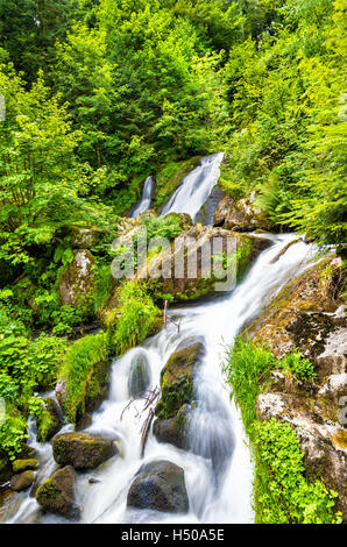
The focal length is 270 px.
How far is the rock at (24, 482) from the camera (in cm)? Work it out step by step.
Endpoints: (10, 486), (35, 475)
True size ≈ 35.7 cm
Size in pixels = √((35 - 10)² + (486 - 475)²) = 27 px
Distance from the camera = focal length × true size / size in pixels = 270 × 35.7 / 27 = 357.0 cm
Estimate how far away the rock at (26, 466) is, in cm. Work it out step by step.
Endpoints: (12, 467), (38, 462)
True size ≈ 36.1 cm
Size in pixels = √((38 - 12)² + (467 - 462)²) = 26 px
Distance from the camera = focal length × true size / size in pixels = 270 × 36.1 / 26 = 374.9 cm
